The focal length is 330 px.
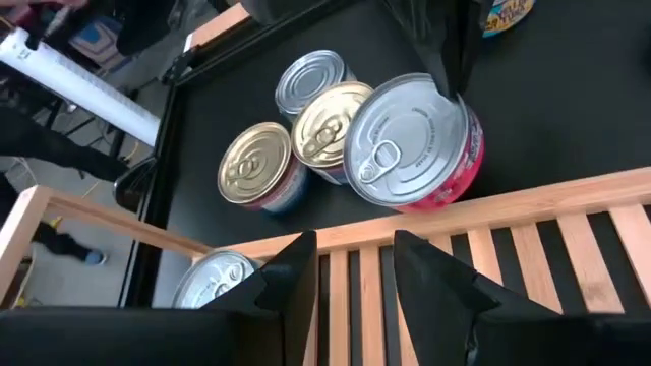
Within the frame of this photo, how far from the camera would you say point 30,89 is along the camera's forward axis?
3.210m

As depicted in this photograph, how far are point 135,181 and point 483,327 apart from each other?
48.6 cm

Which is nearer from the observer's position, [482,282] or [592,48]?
[482,282]

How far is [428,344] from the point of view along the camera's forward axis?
0.258 ft

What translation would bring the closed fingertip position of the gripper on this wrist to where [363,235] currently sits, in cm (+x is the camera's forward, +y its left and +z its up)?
(14.3, -1.7, -1.9)

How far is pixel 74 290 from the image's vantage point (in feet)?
6.597

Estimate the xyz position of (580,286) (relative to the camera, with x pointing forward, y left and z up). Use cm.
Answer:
(18.6, -14.4, -5.7)

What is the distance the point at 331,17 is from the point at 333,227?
0.978 feet

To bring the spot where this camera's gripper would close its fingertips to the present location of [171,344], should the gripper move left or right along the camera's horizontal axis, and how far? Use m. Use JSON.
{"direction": "left", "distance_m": 0.028}

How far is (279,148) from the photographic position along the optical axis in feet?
1.000

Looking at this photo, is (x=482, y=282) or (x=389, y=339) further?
(x=389, y=339)

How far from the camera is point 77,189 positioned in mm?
2626

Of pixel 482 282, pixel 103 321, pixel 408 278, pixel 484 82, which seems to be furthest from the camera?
pixel 484 82

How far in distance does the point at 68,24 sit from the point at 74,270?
4.852ft

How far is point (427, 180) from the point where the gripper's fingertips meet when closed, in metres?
0.092

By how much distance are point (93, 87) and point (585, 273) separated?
202.1cm

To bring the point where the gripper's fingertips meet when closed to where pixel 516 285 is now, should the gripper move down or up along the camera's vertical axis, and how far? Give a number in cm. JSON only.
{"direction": "down", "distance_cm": 4.3}

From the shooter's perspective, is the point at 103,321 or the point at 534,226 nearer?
the point at 103,321

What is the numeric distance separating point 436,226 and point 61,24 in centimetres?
223.6

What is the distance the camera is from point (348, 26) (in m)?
0.401

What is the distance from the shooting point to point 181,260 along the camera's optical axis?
0.363 m

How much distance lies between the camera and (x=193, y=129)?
0.472 meters

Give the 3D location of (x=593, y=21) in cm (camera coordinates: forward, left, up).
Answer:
(25.2, -20.5, 12.7)

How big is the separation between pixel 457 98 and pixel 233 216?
0.256 meters

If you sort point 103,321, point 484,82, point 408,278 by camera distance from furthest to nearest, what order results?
1. point 484,82
2. point 408,278
3. point 103,321

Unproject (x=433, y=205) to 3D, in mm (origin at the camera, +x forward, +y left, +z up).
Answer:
(199, -64, -12)

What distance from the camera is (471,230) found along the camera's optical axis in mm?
227
